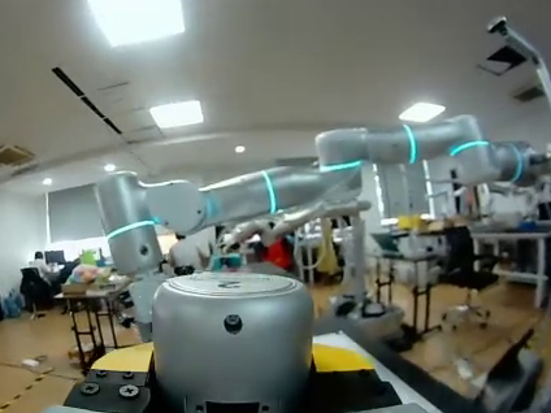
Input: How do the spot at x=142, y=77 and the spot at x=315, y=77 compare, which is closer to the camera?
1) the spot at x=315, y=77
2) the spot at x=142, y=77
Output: 2)
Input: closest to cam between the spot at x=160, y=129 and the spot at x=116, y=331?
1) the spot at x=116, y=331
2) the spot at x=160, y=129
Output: 1)
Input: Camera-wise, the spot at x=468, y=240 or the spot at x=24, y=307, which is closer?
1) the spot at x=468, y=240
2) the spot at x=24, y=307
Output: 1)
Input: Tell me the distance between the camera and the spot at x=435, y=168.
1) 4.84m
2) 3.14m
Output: 1)
